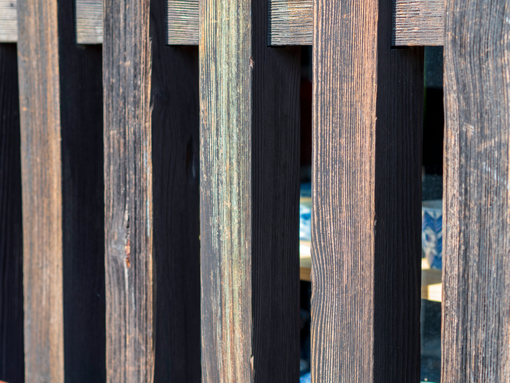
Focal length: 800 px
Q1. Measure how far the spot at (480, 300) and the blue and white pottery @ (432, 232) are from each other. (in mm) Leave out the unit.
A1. 285

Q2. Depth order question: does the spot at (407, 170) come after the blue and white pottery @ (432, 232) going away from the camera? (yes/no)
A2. no

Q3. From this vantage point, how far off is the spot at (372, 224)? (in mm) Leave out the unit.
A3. 757

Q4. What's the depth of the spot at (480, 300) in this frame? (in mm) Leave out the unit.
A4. 709

